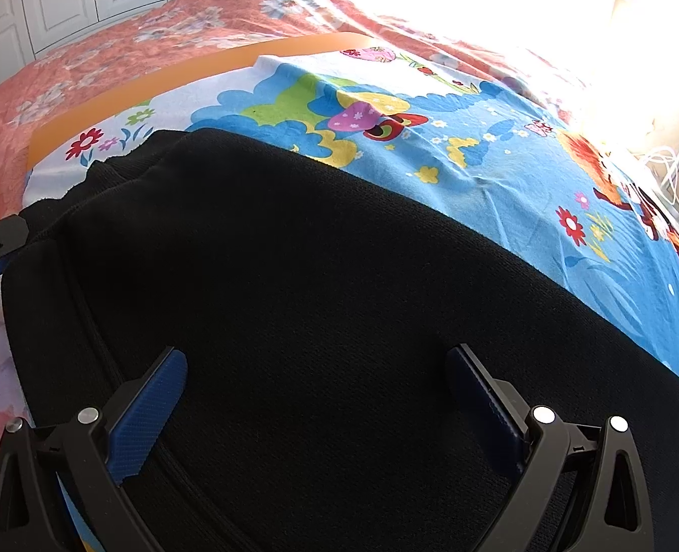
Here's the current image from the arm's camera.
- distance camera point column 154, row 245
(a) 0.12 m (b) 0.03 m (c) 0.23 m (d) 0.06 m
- a
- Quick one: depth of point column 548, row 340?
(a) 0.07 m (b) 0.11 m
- b
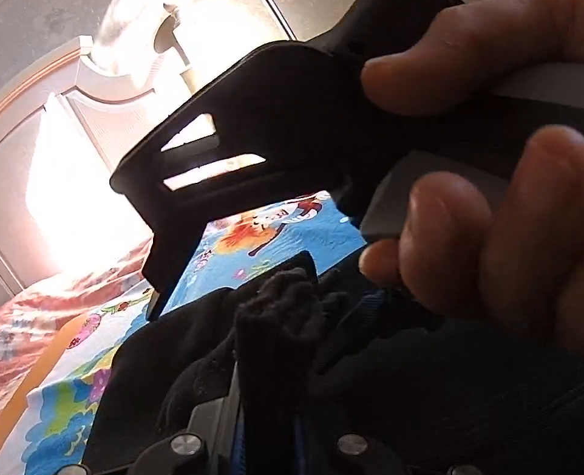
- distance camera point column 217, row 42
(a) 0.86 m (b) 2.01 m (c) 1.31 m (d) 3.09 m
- a
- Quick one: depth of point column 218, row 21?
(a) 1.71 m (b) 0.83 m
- b
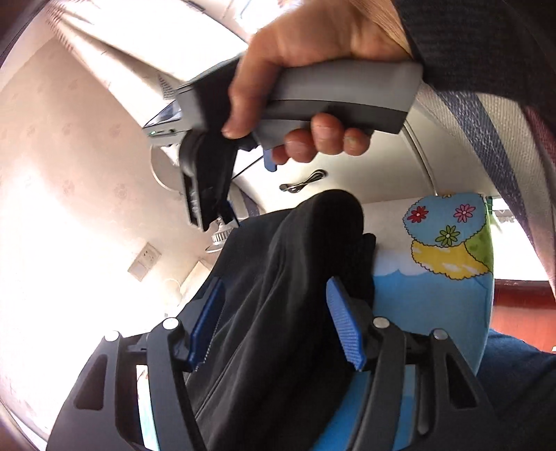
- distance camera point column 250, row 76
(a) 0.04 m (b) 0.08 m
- b
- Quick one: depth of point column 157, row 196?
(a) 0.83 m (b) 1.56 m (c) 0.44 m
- a
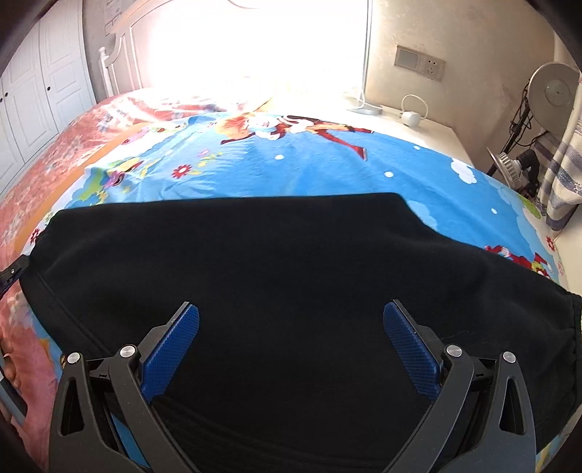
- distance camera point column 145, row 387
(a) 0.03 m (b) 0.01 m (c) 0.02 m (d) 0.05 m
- d
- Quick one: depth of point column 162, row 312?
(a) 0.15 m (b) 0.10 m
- a
